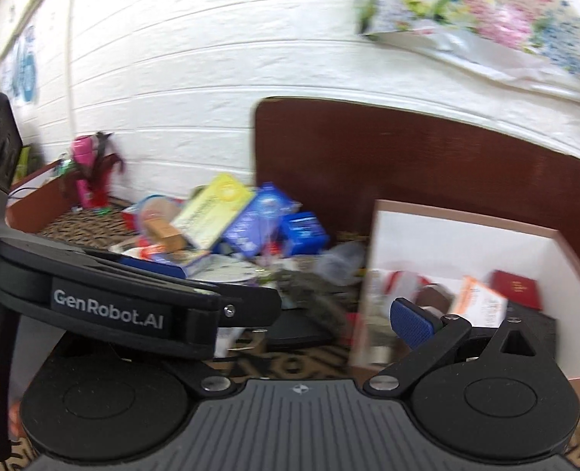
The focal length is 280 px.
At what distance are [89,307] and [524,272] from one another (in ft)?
1.72

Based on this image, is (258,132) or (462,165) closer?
(462,165)

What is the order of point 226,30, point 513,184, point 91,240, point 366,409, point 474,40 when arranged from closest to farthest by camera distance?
point 366,409
point 474,40
point 513,184
point 226,30
point 91,240

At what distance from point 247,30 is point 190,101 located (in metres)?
0.18

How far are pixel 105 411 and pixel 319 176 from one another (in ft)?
1.43

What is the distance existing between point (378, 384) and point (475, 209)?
410 mm

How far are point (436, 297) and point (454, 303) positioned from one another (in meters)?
0.03

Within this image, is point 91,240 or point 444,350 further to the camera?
point 91,240

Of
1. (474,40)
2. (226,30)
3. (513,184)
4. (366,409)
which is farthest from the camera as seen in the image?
(226,30)

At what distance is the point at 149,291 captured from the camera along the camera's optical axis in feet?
0.24

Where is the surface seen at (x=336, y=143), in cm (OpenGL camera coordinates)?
(6.9, 13.8, -41.1)

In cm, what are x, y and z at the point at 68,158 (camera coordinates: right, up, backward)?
(-67.0, 22.7, -65.1)

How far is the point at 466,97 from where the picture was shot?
0.32m

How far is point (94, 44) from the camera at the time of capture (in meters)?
0.49

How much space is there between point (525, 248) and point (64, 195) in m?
1.02

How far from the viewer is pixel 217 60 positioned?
1.401 feet

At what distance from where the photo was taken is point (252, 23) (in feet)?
1.23

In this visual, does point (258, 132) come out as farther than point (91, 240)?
No

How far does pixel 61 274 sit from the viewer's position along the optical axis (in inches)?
2.48

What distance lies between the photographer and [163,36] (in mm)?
432

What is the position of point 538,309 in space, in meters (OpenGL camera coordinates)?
(0.359, -0.109, -0.288)

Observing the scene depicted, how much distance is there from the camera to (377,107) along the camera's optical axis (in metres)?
0.36

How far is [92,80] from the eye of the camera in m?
0.55
